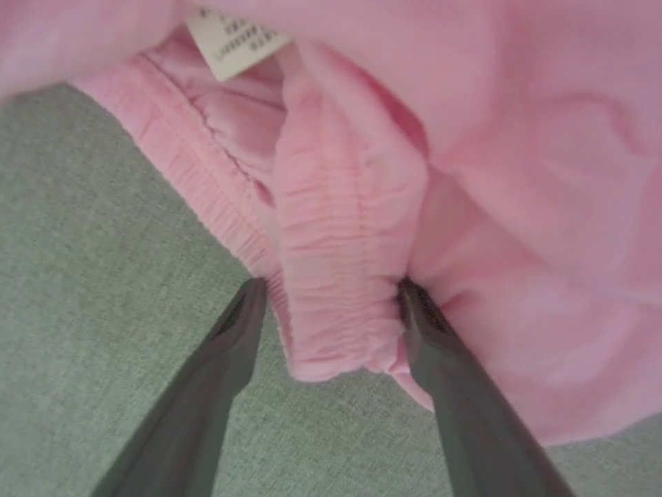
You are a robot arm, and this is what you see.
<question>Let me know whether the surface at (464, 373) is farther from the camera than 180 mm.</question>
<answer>no</answer>
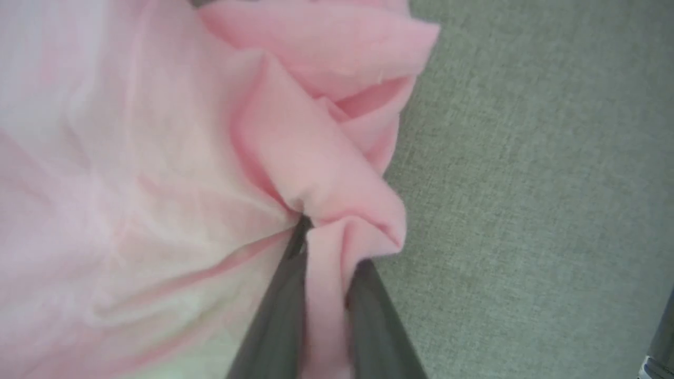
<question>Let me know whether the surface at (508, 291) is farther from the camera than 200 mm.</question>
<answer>no</answer>
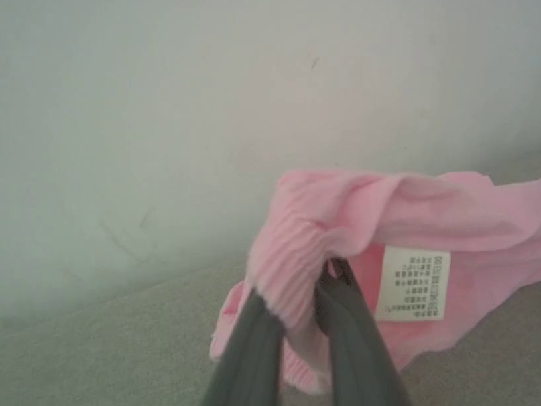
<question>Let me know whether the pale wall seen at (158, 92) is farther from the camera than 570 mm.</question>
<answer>no</answer>
